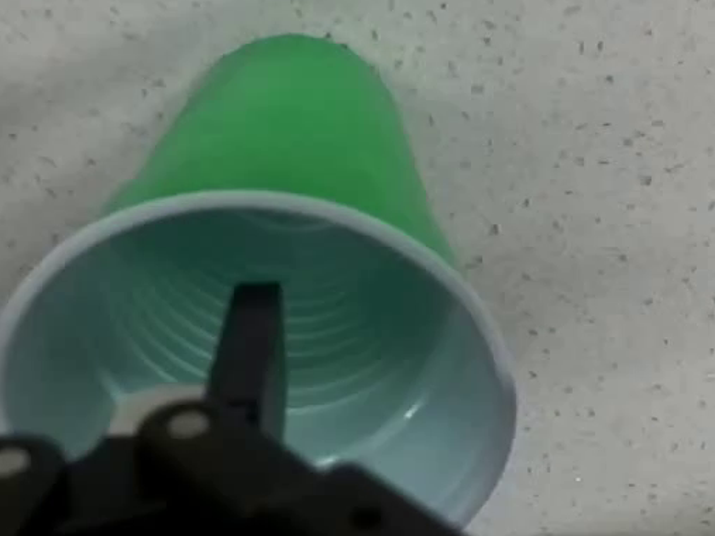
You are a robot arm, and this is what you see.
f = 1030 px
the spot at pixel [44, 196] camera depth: 29.3 centimeters
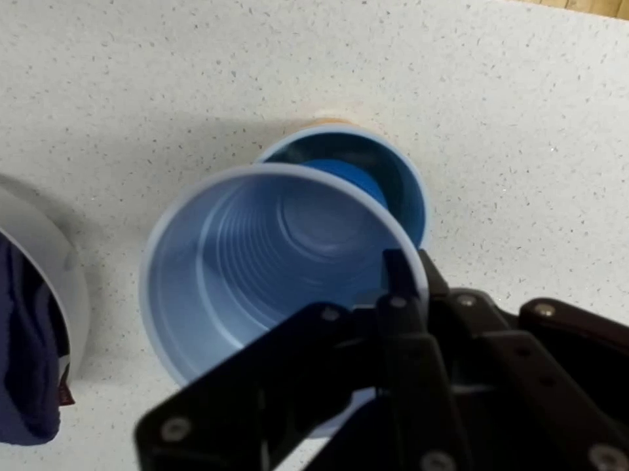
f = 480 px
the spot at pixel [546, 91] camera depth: 32.2 centimeters
